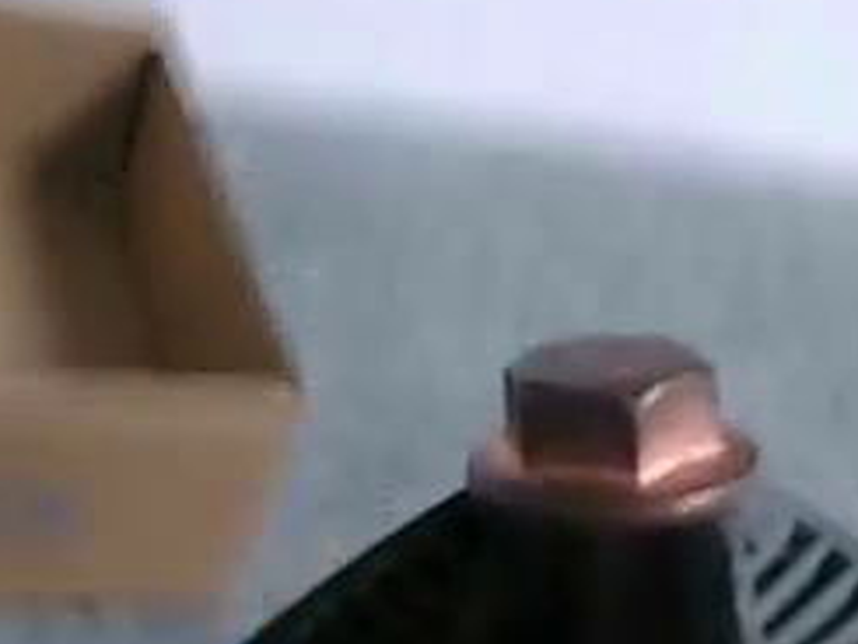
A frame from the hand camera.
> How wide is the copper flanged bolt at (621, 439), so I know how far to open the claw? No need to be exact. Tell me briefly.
Around 2 cm, I'd say.
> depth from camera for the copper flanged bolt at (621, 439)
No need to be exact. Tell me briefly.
Looks like 12 cm.
